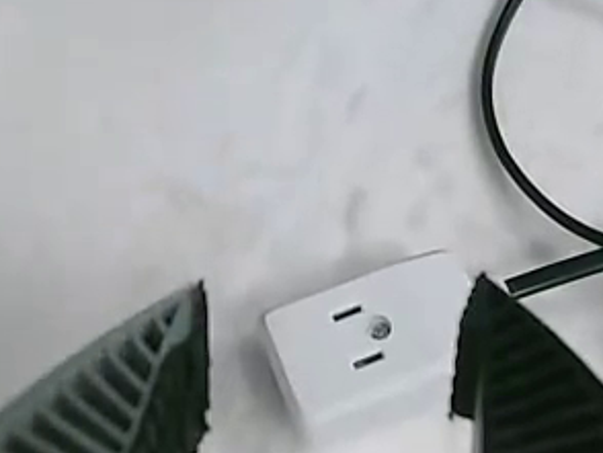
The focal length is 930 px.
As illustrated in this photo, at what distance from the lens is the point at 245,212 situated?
0.710ft

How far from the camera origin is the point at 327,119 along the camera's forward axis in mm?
228

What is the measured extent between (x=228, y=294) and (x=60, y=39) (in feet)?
0.274

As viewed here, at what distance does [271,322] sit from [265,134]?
0.056m

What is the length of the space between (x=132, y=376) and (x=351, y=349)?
0.269 feet

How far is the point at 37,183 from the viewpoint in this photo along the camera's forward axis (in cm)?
21.8

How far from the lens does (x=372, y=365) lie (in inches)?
7.24

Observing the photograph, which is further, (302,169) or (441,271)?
(302,169)

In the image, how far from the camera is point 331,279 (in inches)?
8.27

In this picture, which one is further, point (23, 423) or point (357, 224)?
point (357, 224)

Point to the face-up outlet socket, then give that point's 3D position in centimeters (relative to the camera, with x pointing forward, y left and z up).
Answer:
(364, 345), at (18.6, -1.2, -2.3)

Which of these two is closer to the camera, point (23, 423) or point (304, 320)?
point (23, 423)

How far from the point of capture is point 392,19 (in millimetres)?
243

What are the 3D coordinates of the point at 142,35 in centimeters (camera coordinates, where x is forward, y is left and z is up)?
(23.8, 4.1, 4.9)

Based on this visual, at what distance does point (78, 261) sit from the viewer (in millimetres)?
209

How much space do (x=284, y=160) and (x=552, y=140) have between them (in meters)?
0.065

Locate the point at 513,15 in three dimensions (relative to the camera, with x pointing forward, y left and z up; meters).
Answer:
(0.245, -0.056, 0.056)

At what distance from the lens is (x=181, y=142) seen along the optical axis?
0.224 m
